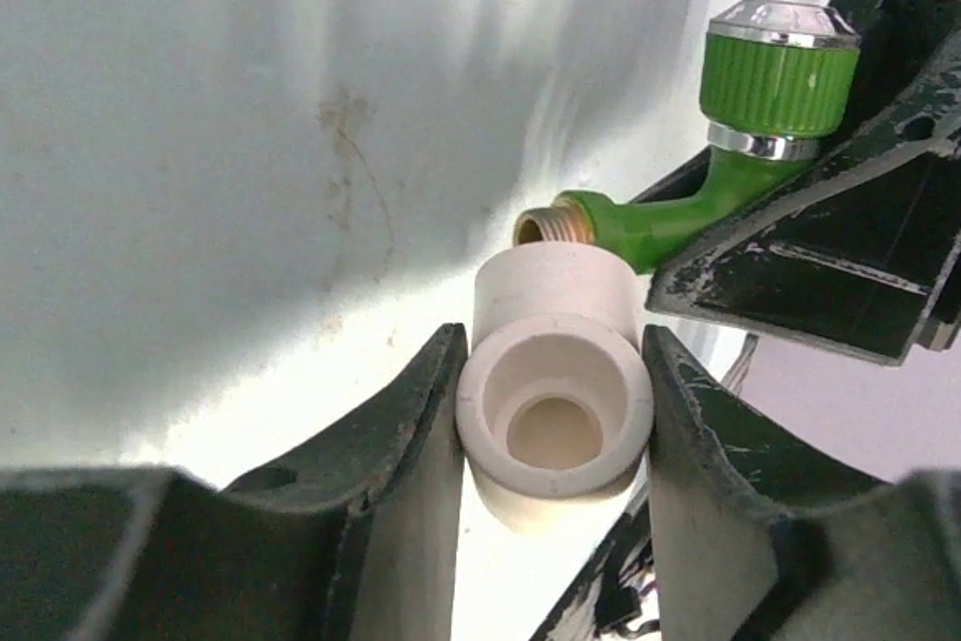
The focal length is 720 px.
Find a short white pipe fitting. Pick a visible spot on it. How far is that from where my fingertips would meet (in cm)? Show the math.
Where the fingertips would meet: pixel (562, 338), depth ~ 14.9 cm
Short white pipe fitting: pixel (552, 388), depth ~ 13.0 cm
Forward = object depth - fingertip depth = 13.0 - 14.9 = -1.9 cm
Right of the fingertips ~ -0.2 cm
Down from the fingertips ~ 0.7 cm
Straight-line distance = sqrt(forward**2 + right**2 + down**2) = sqrt((-1.9)**2 + (-0.2)**2 + 0.7**2) = 2.0 cm
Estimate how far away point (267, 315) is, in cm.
12.0
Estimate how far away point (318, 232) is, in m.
0.124
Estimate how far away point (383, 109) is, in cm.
12.9
